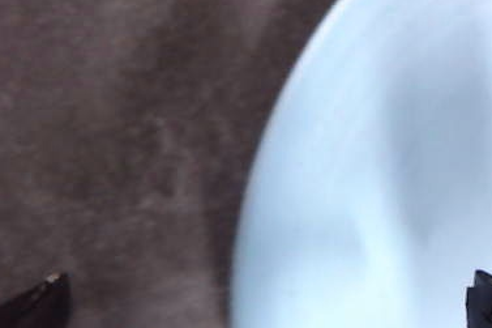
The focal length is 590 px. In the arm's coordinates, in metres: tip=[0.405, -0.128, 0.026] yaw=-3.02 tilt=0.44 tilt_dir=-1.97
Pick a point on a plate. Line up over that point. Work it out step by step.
Plate: pixel (476, 113)
Going straight down, the gripper lands at: (263, 287)
Gap right in the picture: about 0.061 m
Gap up in the picture: about 0.043 m
Picture right, in the arm's axes = (cos(yaw), sin(yaw)) = (cos(-3.02), sin(-3.02)) = (-0.993, -0.121)
Picture up, in the arm's axes = (-sin(yaw), cos(yaw)) = (0.121, -0.993)
Move = gap right * picture right + gap up * picture up = 0.061 * (-0.993, -0.121) + 0.043 * (0.121, -0.993) = (-0.055, -0.050) m
Goal = tip + move = (0.405, -0.128) + (-0.055, -0.050) = (0.350, -0.178) m
Distance to move = sqrt((-0.055)^2 + (-0.050)^2) = 0.074 m
Lined up before moving (within 0.02 m)? 0.074 >= 0.02, so no
